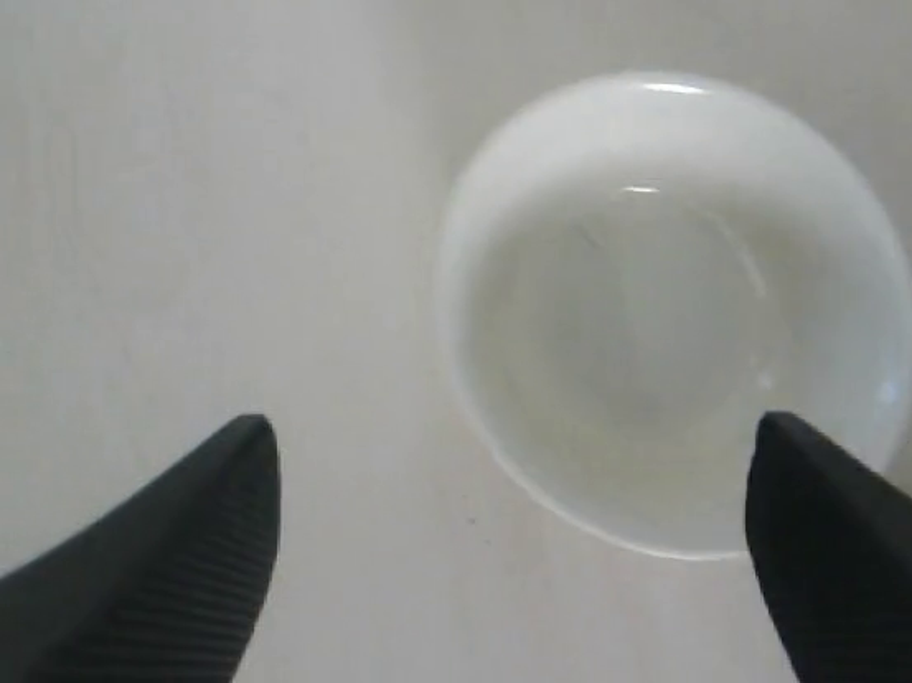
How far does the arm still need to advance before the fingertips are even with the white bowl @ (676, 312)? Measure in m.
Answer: Approximately 0.140 m.
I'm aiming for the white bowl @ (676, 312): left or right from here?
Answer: Right.
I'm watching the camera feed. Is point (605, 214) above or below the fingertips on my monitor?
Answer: Above.
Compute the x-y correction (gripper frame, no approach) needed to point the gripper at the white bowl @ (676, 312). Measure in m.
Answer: Right 0.052 m, down 0.039 m.
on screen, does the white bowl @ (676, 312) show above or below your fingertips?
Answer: Above.
